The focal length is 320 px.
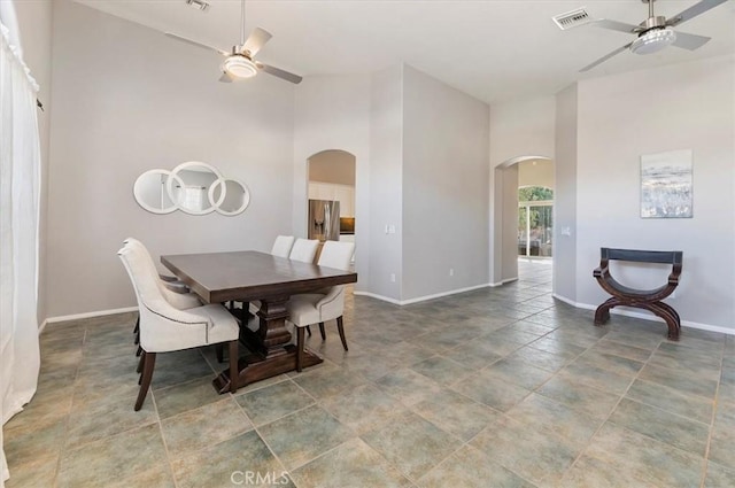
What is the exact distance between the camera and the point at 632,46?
2.86 metres

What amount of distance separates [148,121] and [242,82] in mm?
1550

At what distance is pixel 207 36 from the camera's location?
4.17 m

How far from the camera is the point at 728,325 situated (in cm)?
370

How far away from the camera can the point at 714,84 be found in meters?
3.82

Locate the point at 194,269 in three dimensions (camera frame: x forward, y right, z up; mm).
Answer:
(2738, -1489, -218)

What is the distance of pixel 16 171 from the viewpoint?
2.09 metres

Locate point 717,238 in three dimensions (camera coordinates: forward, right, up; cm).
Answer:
(378, 415, 7)

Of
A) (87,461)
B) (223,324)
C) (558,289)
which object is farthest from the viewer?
(558,289)

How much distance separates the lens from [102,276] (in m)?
3.94

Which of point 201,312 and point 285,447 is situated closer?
point 285,447

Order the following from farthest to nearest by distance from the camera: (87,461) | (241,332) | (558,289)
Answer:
(558,289)
(241,332)
(87,461)

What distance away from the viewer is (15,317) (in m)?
1.99

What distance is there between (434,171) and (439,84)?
1.45m

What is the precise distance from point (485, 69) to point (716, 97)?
2736 mm

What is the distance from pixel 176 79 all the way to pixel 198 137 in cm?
78

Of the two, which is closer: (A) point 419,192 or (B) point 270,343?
(B) point 270,343

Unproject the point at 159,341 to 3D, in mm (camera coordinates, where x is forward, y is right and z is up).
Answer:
(2000, -1312, -614)

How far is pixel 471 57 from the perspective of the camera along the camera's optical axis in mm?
4461

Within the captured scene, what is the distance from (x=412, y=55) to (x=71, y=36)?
163 inches

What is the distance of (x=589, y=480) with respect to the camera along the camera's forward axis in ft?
4.82

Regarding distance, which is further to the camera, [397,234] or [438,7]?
[397,234]

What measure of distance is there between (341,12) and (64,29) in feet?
10.5
